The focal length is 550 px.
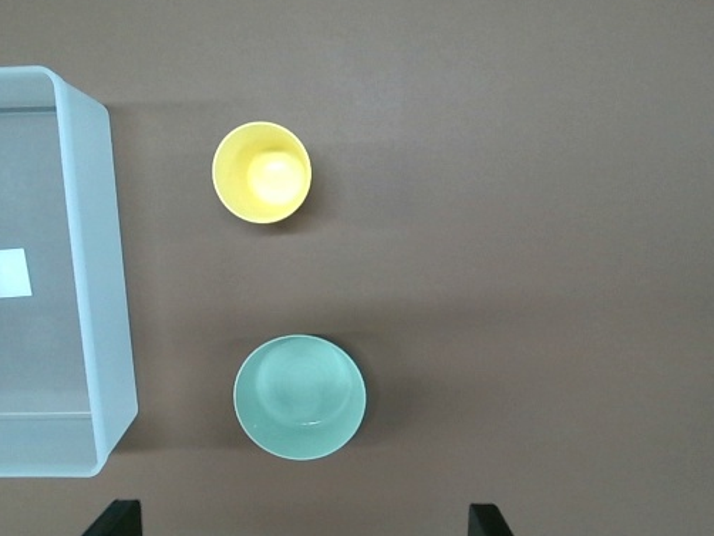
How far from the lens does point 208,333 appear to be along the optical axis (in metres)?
0.528

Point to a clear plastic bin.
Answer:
(98,326)

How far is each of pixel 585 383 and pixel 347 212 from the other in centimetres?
28.5

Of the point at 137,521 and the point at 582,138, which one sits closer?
the point at 137,521

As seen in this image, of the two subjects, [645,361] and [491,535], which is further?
[645,361]

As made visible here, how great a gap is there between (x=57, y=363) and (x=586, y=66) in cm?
56.8

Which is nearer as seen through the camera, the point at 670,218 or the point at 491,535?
the point at 491,535

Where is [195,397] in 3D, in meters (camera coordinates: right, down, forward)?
(-0.160, 0.129, 0.537)

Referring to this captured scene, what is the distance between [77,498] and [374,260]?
395 mm

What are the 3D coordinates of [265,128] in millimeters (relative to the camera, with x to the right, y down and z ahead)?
(-71, -108, 433)

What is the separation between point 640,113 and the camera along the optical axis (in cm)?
50.5

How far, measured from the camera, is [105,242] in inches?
18.85

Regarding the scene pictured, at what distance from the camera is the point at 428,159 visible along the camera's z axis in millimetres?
509

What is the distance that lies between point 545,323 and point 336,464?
249 mm

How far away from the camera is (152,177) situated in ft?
1.667

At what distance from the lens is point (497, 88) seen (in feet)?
1.644

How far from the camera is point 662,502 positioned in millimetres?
556

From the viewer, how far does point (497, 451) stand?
546 mm
